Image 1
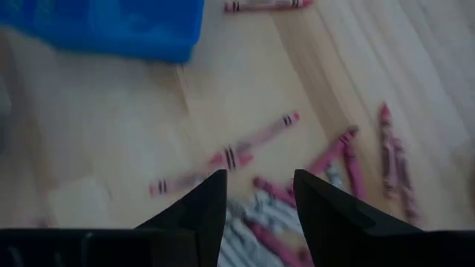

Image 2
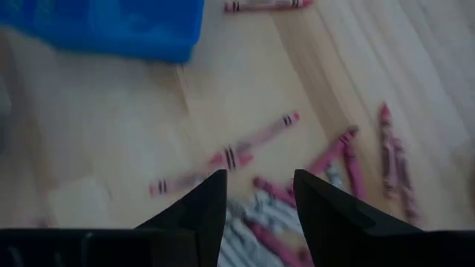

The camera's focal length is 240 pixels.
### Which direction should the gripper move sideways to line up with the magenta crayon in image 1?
Right

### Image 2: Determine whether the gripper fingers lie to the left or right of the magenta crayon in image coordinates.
Left

